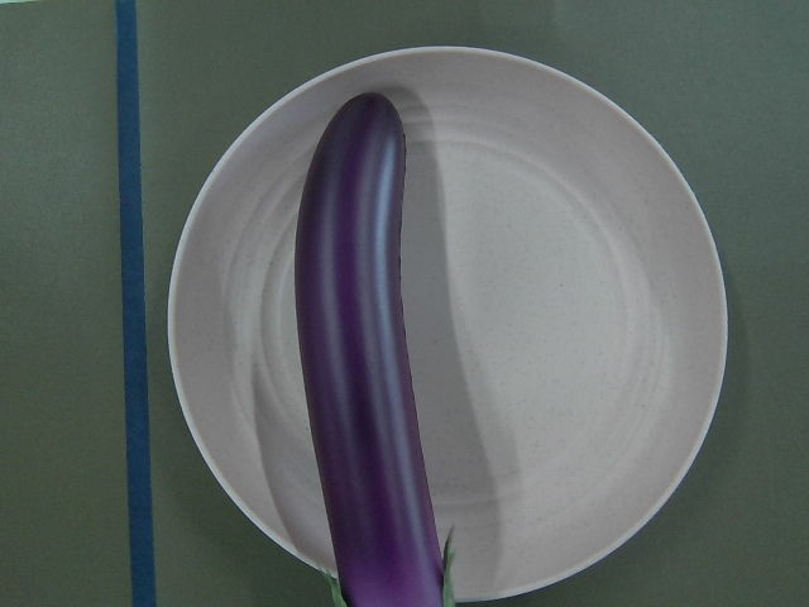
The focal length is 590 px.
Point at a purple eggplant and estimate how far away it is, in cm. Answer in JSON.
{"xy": [358, 385], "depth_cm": 21.7}
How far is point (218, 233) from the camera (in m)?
0.252
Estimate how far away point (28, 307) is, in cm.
26.6
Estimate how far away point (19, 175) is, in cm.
27.5
